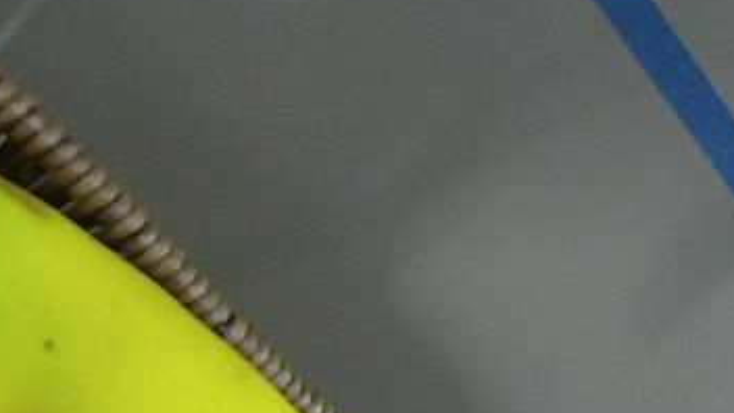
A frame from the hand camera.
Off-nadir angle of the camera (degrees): 23°
